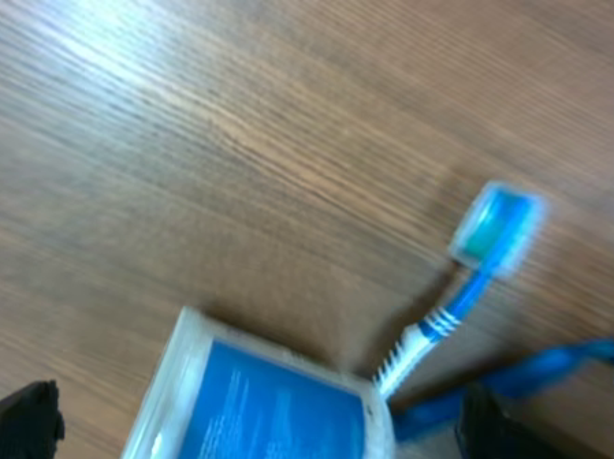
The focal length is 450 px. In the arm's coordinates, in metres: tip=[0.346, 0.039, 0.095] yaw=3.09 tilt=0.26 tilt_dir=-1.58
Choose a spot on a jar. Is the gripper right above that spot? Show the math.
Jar: pixel (260, 417)
Where the gripper would land: (262, 277)
Gap right in the picture ≈ 0.000 m
Gap up in the picture ≈ -0.026 m
Picture right, in the arm's axes = (cos(yaw), sin(yaw)) = (cos(3.09), sin(3.09)) = (-0.999, 0.052)
Picture up, in the arm's axes = (-sin(yaw), cos(yaw)) = (-0.052, -0.999)
Move = gap right × picture right + gap up × picture up = 0.000 × (-0.999, 0.052) + (-0.026) × (-0.052, -0.999) = (0.001, 0.026) m
Goal = tip + move = (0.346, 0.039) + (0.001, 0.026) = (0.347, 0.065) m
Distance to move = √(0.001² + 0.026²) = 0.026 m
Lined up (within 0.02 m)? 0.026 ≥ 0.02, so no
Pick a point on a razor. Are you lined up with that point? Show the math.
Razor: pixel (547, 369)
Where the gripper would land: (262, 277)
Gap right in the picture ≈ 0.127 m
Gap up in the picture ≈ -0.037 m
Picture right, in the arm's axes = (cos(yaw), sin(yaw)) = (cos(3.09), sin(3.09)) = (-0.999, 0.052)
Picture up, in the arm's axes = (-sin(yaw), cos(yaw)) = (-0.052, -0.999)
Move = gap right × picture right + gap up × picture up = 0.127 × (-0.999, 0.052) + (-0.037) × (-0.052, -0.999) = (-0.125, 0.044) m
Goal = tip + move = (0.346, 0.039) + (-0.125, 0.044) = (0.221, 0.083) m
Distance to move = √((-0.125)² + 0.044²) = 0.133 m
Lined up (within 0.02 m)? 0.133 ≥ 0.02, so no
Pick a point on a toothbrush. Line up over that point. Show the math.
Toothbrush: pixel (488, 230)
Where the gripper would land: (262, 277)
Gap right in the picture ≈ 0.094 m
Gap up in the picture ≈ 0.024 m
Picture right, in the arm's axes = (cos(yaw), sin(yaw)) = (cos(3.09), sin(3.09)) = (-0.999, 0.052)
Picture up, in the arm's axes = (-sin(yaw), cos(yaw)) = (-0.052, -0.999)
Move = gap right × picture right + gap up × picture up = 0.094 × (-0.999, 0.052) + 0.024 × (-0.052, -0.999) = (-0.095, -0.019) m
Goal = tip + move = (0.346, 0.039) + (-0.095, -0.019) = (0.251, 0.020) m
Distance to move = √((-0.095)² + (-0.019)²) = 0.097 m
Lined up to begin with (within 0.02 m)? 0.097 ≥ 0.02, so no
